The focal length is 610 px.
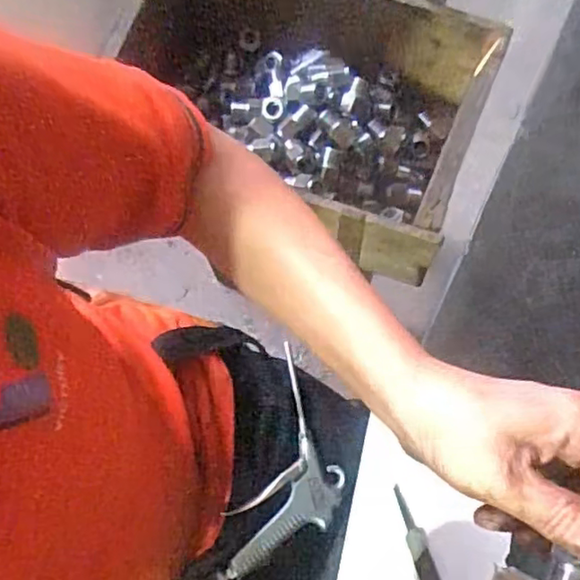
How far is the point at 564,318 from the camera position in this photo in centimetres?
44.7

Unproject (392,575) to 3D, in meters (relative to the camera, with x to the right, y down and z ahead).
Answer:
(0.070, 0.194, 0.408)

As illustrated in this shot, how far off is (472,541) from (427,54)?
1.614ft

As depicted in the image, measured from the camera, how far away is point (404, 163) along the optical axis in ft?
2.126

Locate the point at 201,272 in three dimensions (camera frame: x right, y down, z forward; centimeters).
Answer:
(-15.3, -2.9, 107.5)

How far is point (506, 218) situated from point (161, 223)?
10.70 inches

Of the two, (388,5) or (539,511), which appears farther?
(388,5)

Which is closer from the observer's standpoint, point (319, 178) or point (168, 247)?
point (319, 178)

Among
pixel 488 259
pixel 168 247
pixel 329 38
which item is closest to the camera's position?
pixel 488 259

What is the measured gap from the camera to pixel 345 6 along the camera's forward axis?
0.634 metres

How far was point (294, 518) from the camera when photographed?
0.533m

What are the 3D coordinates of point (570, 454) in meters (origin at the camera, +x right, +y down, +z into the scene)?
(0.121, 0.071, 0.255)

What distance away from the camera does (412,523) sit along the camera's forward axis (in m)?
0.414

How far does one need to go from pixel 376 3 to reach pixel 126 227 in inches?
16.50

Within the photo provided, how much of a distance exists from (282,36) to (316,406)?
0.408 meters

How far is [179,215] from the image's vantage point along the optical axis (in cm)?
33.2

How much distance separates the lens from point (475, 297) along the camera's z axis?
0.461m

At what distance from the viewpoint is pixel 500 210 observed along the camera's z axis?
47.0 cm

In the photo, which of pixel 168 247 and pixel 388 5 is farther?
pixel 168 247

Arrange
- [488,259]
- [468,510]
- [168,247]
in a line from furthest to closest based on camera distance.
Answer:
[168,247] → [488,259] → [468,510]

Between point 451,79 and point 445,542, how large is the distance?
1.600ft

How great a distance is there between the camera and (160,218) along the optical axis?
0.332 meters

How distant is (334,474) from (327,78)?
1.275 feet
